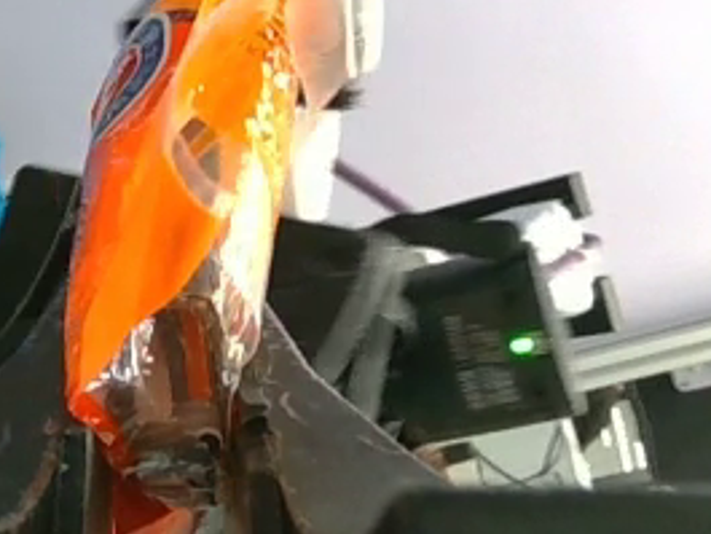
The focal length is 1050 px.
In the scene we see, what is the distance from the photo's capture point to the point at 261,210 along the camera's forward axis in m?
0.11

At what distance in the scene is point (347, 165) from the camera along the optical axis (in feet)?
2.76

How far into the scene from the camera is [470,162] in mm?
859

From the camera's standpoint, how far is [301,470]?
8.4 cm

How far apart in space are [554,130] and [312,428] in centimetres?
78.7

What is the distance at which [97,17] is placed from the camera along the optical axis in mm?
784

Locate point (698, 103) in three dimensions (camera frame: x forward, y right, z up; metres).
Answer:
(0.857, 0.265, 0.130)

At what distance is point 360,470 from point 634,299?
0.87 meters

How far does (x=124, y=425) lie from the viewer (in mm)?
101

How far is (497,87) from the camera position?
2.739 ft

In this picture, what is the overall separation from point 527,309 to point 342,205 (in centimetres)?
53.5

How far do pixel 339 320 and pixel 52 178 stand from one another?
9.4 cm

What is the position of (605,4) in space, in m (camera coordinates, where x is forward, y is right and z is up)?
(0.814, 0.187, 0.200)

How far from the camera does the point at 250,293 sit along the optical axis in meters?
0.11

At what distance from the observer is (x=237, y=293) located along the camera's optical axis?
0.10m

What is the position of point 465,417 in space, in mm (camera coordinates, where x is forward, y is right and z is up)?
(334, 32, -45)

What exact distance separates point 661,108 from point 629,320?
18.4 centimetres
